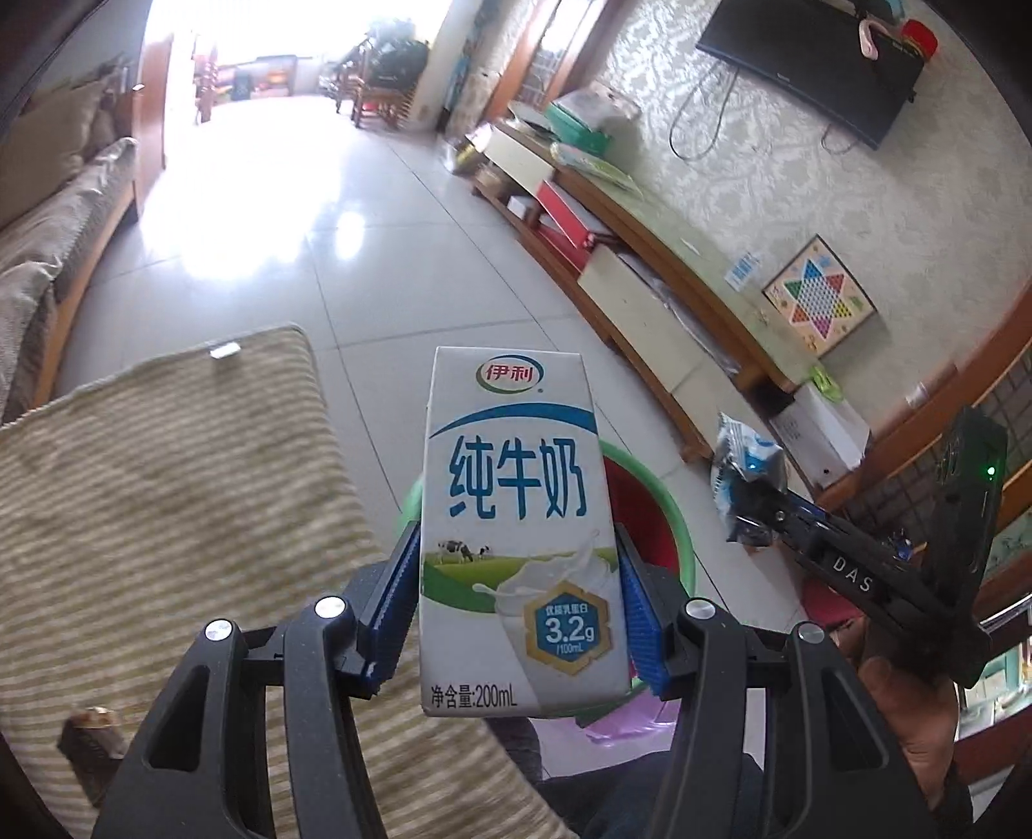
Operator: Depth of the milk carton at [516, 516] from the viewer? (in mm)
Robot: 102 mm.
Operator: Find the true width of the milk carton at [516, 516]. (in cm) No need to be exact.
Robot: Approximately 5 cm.
